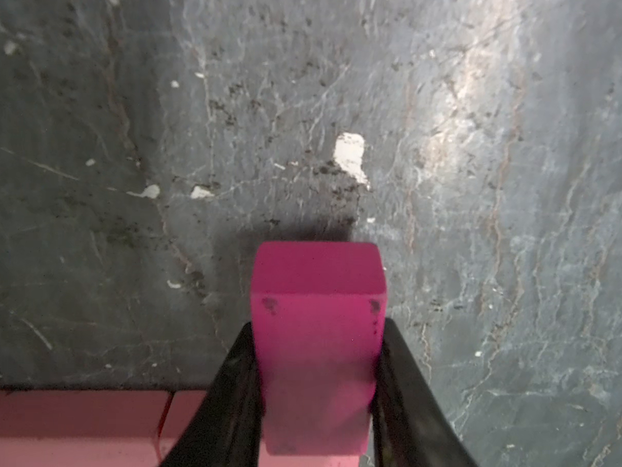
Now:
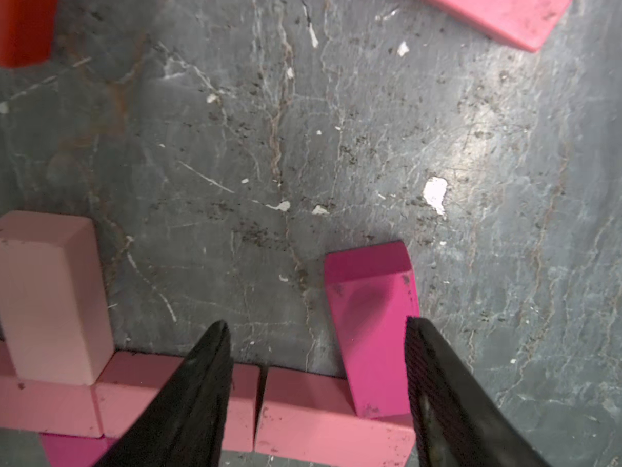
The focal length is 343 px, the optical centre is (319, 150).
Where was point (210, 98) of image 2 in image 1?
[8, 48]
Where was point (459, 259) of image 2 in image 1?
[395, 239]
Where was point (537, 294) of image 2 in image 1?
[499, 273]
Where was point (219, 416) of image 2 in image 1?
on the gripper
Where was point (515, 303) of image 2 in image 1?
[473, 286]
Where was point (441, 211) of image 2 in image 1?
[362, 178]
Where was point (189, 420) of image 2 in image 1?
on the gripper
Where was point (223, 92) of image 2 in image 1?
[24, 37]
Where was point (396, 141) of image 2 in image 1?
[284, 87]
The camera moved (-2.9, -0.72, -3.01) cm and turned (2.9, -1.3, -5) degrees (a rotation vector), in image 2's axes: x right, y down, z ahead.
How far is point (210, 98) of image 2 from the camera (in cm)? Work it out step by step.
Same point in image 1: (8, 48)
Lens distortion: small
Corrected for the turn = (8, 48) rotated by (-2.9, 1.3, 5) degrees = (35, 43)
Shift in x = 35 − 210 = -175 px
Pixels from centre = 35 − 319 = -284 px
Depth = (focal length × move right − pixels from centre × move ahead) ÷ shift = (343 × (-2.9) − (-284) × (-3.01)) ÷ (-175) = (-994.7 − 854.84) ÷ (-175) = -1849.54 ÷ (-175) = 10.6 cm
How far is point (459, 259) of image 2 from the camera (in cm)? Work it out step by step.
Same point in image 1: (395, 239)
Lens distortion: small, but non-square pixels can throw off triangulation
Depth ≈ 12.1 cm
